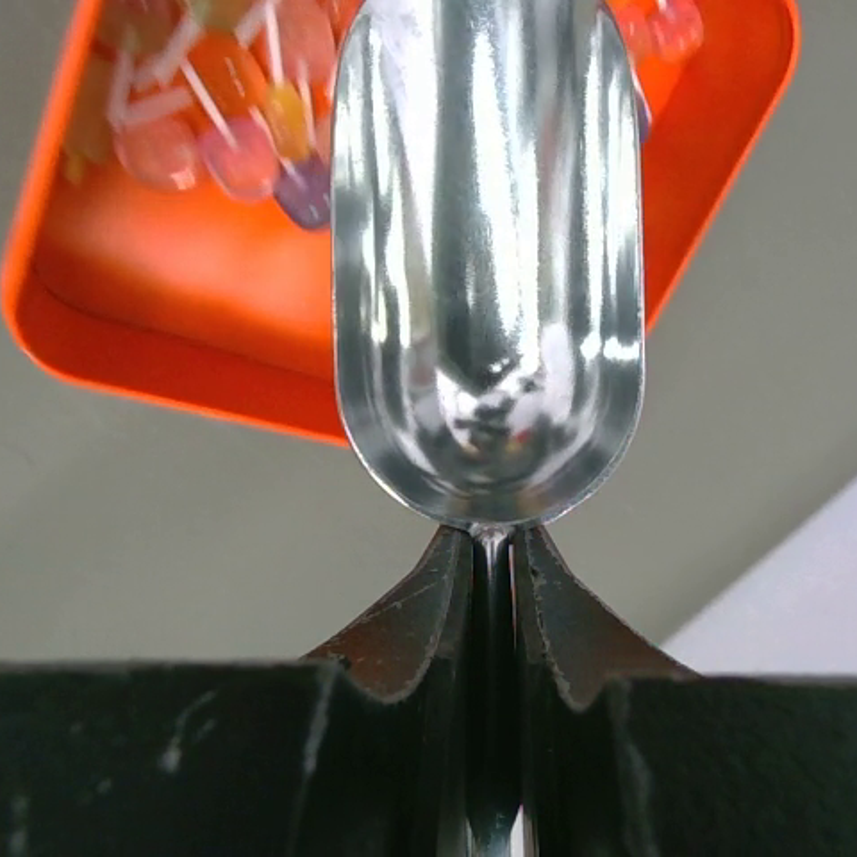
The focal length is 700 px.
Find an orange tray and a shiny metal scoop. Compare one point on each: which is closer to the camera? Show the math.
Orange tray: at (181, 302), depth ~ 23.1 cm
Shiny metal scoop: at (490, 257), depth ~ 12.9 cm
Depths: 12.9 < 23.1
Closer: shiny metal scoop
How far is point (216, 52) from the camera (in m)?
0.200
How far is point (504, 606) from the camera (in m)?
0.098
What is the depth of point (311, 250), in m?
0.243
